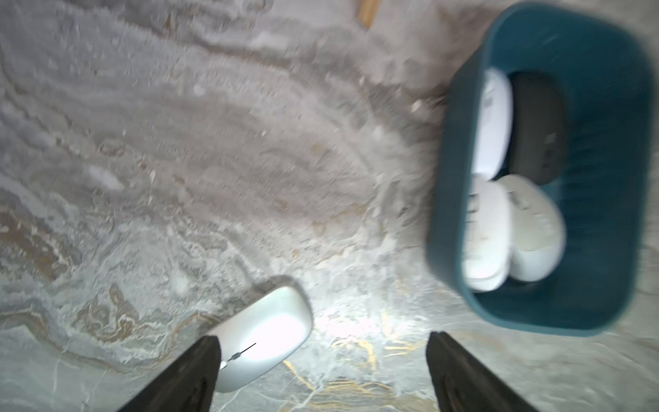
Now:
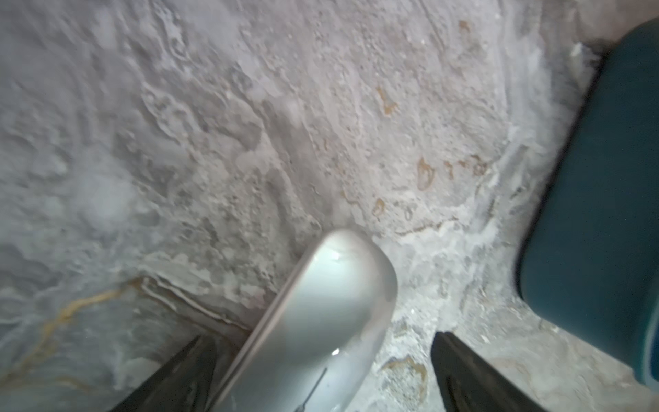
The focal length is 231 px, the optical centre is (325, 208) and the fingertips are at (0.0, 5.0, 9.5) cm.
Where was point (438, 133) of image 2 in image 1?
[320, 204]
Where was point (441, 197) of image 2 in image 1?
[336, 235]
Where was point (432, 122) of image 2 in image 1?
[313, 200]
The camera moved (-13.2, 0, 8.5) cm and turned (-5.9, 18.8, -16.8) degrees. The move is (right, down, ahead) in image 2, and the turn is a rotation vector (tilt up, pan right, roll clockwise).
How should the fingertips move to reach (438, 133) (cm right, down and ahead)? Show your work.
Same point in image 1: (320, 204)
Lens distortion: small
Without the rotation = (320, 204) rotated by (5.9, -18.8, 16.8) degrees = (247, 166)
Disparity in x = 247 − 438 = -191 px
Pixels from centre = 247 − 325 = -78 px
Depth = (focal length × move right − pixels from centre × move ahead) ÷ disparity = (231 × (-13.2) − (-78) × 8.5) ÷ (-191) = (-3049.2 − (-663)) ÷ (-191) = -2386.2 ÷ (-191) = 12.5 cm
Right of the camera ≈ 6.2 cm
Down from the camera ≈ -3.8 cm
Offset = (right, down, depth) − fingertips = (6.2, -3.8, 12.5) − (0.0, 5.0, 9.5) = (6.2, -8.8, 3.0) cm
Between the fingers? no
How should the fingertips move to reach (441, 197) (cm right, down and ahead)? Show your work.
Same point in image 1: (336, 235)
Lens distortion: small
Without the rotation = (336, 235) rotated by (5.9, -18.8, 16.8) degrees = (254, 203)
Disparity in x = 254 − 441 = -187 px
Pixels from centre = 254 − 325 = -71 px
Depth = (focal length × move right − pixels from centre × move ahead) ÷ disparity = (231 × (-13.2) − (-71) × 8.5) ÷ (-187) = (-3049.2 − (-603.5)) ÷ (-187) = -2445.7 ÷ (-187) = 13.1 cm
Right of the camera = (x − centre x) × depth ÷ focal length = (441 − 325) × 13.1 ÷ 231 = 6.6 cm
Down from the camera = (y − centre y) × depth ÷ focal length = (197 − 208) × 13.1 ÷ 231 = -0.6 cm
Offset = (right, down, depth) − fingertips = (6.6, -0.6, 13.1) − (0.0, 5.0, 9.5) = (6.6, -5.6, 3.6) cm
Between the fingers? no
